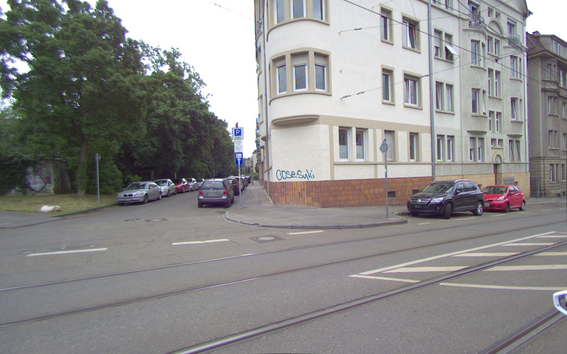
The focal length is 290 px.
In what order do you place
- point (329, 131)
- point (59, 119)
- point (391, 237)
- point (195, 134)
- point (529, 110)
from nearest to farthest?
point (391, 237)
point (329, 131)
point (59, 119)
point (529, 110)
point (195, 134)

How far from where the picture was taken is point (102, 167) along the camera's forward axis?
22829 millimetres

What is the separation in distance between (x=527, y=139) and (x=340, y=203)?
2623 centimetres

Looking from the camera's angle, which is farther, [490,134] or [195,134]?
[195,134]

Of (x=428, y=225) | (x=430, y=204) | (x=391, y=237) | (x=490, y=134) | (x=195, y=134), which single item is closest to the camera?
(x=391, y=237)

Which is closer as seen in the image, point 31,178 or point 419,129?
point 419,129

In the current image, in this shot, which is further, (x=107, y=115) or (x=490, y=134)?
(x=490, y=134)

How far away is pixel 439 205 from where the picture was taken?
12380mm

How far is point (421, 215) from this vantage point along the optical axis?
12.8 metres

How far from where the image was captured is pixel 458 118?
20.3 m

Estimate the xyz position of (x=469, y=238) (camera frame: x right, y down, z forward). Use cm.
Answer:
(485, 152, 767)

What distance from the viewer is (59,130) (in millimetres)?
18242

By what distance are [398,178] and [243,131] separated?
364 inches

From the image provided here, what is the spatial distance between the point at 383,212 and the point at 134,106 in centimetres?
1645

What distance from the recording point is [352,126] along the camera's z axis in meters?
15.0

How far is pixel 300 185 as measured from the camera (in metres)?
14.3

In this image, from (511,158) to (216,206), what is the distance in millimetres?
24256

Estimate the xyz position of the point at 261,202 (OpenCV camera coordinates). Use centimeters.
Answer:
(-129, 120, 1558)

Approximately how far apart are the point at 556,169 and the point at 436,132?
22029mm

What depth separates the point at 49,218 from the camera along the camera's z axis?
39.8 ft

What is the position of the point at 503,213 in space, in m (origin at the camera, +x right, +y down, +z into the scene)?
(9.87, 1.51, 13.20)

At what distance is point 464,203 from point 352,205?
16.5ft

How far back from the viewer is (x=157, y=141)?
28737 millimetres
